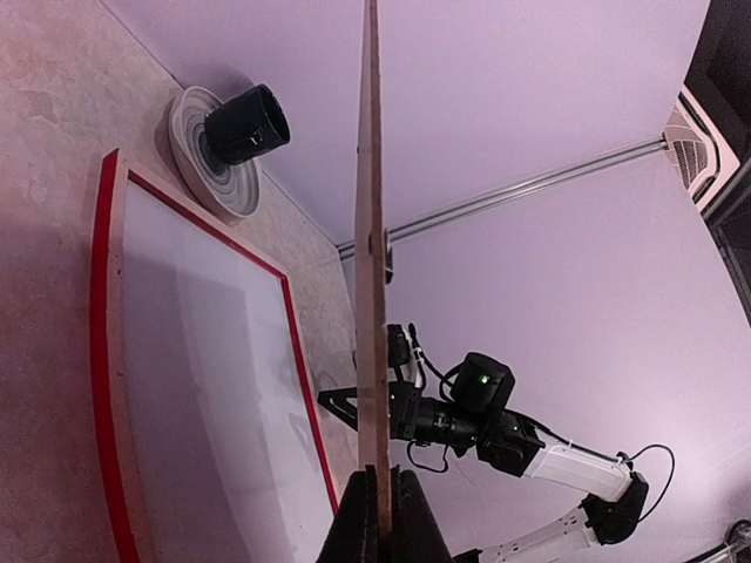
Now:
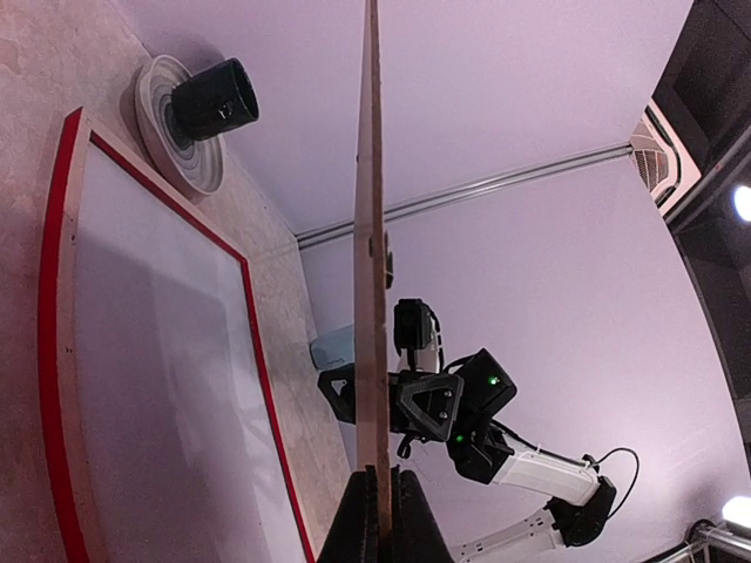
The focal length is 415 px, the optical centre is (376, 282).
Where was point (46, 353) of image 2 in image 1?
[99, 377]
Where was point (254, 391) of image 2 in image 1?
[298, 401]
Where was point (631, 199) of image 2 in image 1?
[668, 195]
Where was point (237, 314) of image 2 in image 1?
[279, 329]
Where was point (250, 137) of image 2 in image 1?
[285, 156]
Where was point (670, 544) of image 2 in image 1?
[710, 546]
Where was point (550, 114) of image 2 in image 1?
[580, 114]
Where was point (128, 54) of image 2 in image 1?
[159, 89]
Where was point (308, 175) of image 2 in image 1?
[344, 188]
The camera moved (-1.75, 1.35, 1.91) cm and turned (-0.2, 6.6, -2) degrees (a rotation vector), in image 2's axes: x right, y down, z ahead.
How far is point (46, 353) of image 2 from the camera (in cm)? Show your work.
In image 1: (99, 377)
Lens distortion: too large to triangulate
Depth ≈ 18.3 cm
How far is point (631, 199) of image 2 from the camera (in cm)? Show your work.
In image 1: (668, 195)
Lens distortion: too large to triangulate
Depth ≈ 95.4 cm
